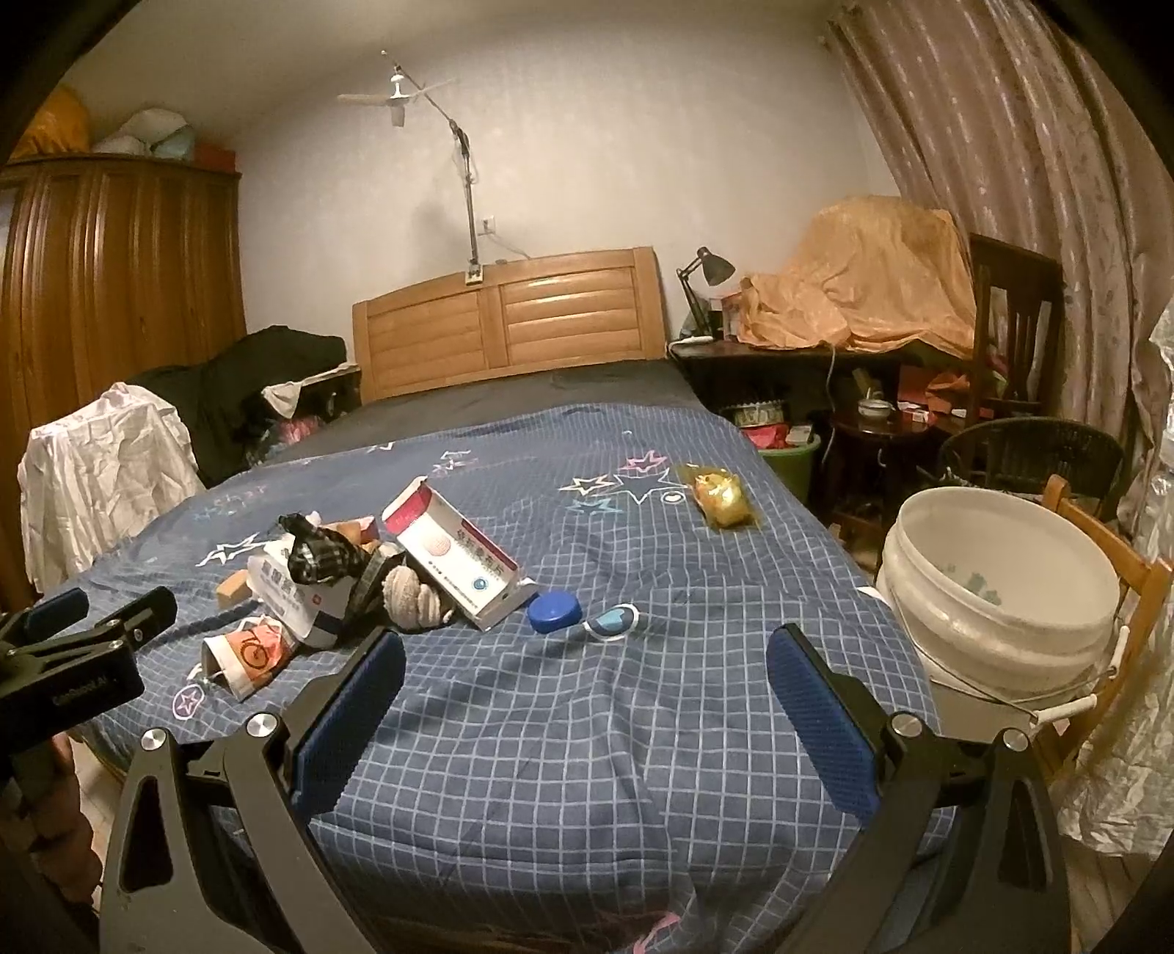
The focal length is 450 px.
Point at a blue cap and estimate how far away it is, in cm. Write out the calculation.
Pixel: (552, 610)
Endpoints: (529, 619), (578, 602)
Size in pixels = √((578 - 529)² + (619 - 602)²) = 52 px
True size ≈ 3.8 cm
Distance from the camera = focal length · true size / size in pixels = 450 · 3.8 / 52 = 32.9 cm
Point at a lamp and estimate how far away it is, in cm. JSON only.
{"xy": [715, 269], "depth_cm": 150.3}
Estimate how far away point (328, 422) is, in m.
1.79
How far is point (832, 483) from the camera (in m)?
1.27
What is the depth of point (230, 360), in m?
1.58
